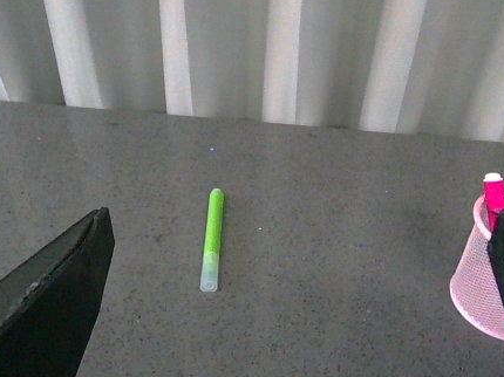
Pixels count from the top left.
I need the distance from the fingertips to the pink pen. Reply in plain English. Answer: The gap between the jaw tips and the pink pen is about 310 mm.
